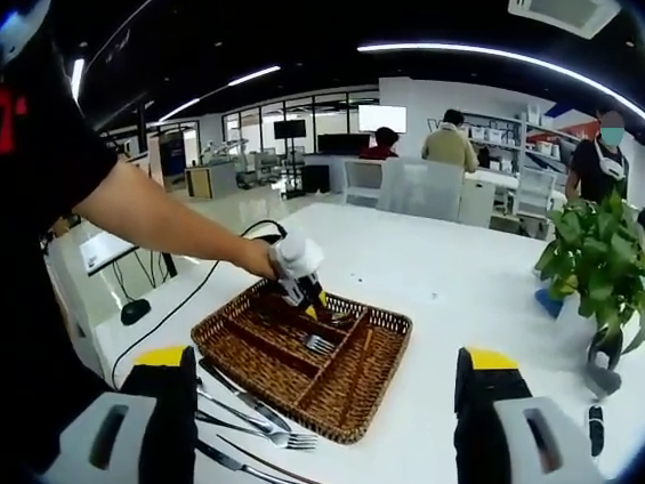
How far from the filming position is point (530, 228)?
2.138 meters

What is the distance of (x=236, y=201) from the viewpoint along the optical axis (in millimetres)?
4758

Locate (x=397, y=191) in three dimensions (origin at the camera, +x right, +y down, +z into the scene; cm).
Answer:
(40.3, -27.3, 122.7)

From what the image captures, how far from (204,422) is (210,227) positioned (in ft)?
1.050

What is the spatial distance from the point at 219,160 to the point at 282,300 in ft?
18.676

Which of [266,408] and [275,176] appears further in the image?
[275,176]

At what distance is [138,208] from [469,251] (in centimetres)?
89.6

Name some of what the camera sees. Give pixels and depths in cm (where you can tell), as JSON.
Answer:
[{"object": "fork", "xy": [312, 340], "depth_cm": 41.9}, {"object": "counter", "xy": [458, 274], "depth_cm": 61.1}, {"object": "tray", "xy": [389, 371]}, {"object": "potted plant", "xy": [595, 264]}]

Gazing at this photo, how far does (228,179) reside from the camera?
5.142 m

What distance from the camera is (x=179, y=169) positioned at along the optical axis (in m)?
5.753

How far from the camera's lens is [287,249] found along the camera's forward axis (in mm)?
359

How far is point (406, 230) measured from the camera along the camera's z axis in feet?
3.021

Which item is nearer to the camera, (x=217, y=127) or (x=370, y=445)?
(x=370, y=445)

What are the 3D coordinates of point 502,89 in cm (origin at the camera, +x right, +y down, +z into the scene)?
(378.5, -321.3, 319.4)

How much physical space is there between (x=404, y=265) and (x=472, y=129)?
16.123 ft

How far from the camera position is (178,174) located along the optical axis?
5762 millimetres

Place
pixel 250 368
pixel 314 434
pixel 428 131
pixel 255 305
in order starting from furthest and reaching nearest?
pixel 428 131 > pixel 255 305 > pixel 250 368 > pixel 314 434

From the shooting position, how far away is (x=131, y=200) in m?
0.233
